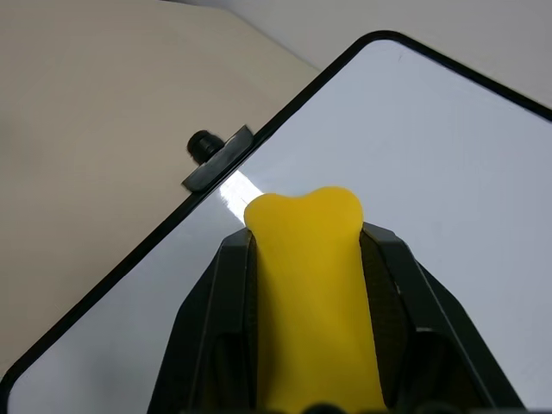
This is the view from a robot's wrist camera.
- Which is at a greater distance from the camera, point x=423, y=67 or point x=109, y=303?
[a] point x=423, y=67 [b] point x=109, y=303
- a
- Which is at a greater distance from the camera, point x=285, y=330 or point x=201, y=223?
[a] point x=201, y=223 [b] point x=285, y=330
- a
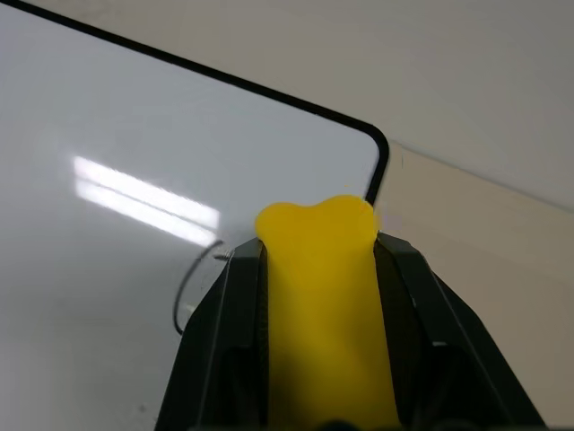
- Which is at a greater distance from the camera, point x=232, y=332 or point x=364, y=208?
[a] point x=364, y=208 [b] point x=232, y=332
- a
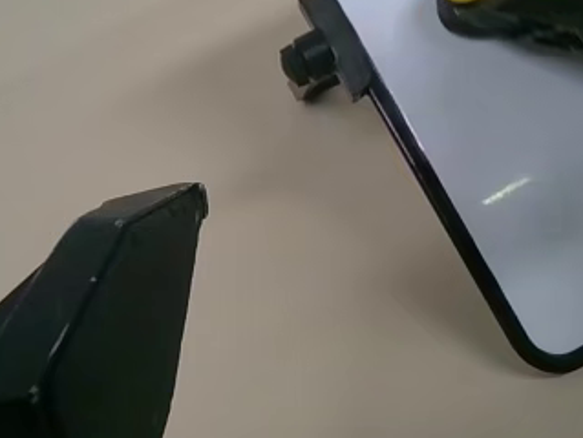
- Which is at a greater distance from the camera, point x=183, y=83 or point x=529, y=53?
[a] point x=183, y=83 [b] point x=529, y=53
- a
